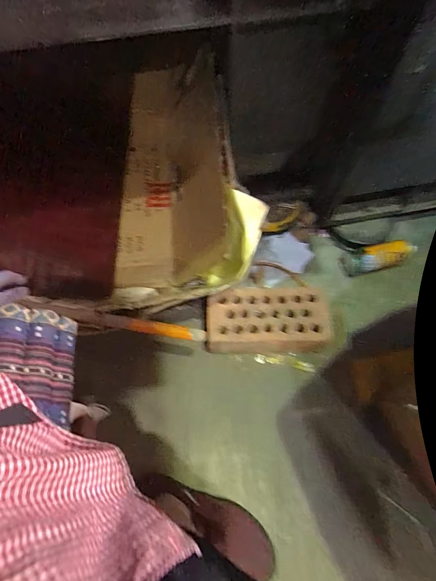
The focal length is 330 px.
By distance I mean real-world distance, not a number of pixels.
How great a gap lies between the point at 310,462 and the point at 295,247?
1.767 ft

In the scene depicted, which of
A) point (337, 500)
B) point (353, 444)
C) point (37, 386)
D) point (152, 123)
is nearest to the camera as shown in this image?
point (37, 386)

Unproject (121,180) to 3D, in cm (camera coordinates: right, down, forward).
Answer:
(-22.2, -25.4, 75.8)

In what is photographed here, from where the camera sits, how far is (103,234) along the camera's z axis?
0.751 m

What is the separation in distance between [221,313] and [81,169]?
17.88 inches

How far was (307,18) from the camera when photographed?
0.560m

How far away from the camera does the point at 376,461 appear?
649 mm

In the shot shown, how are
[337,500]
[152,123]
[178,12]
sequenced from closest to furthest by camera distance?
[178,12] < [337,500] < [152,123]

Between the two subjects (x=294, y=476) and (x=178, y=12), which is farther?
(x=294, y=476)

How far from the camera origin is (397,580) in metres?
0.542

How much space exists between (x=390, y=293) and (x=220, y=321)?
500mm

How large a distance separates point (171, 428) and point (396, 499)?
0.446 m

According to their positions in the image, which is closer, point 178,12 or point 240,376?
point 178,12

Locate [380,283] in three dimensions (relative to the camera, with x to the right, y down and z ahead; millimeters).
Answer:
(434, -19, 881)

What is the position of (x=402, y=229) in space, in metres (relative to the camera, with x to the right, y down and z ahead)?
(0.536, -0.176, 0.956)

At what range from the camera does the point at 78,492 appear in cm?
29.7

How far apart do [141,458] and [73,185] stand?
59.2 cm

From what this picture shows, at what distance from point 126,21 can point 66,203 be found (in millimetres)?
377

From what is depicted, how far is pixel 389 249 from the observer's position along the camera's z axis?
868 mm

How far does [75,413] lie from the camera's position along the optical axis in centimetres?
43.3

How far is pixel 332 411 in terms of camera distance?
0.658 m

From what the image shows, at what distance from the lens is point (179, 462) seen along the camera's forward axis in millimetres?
602
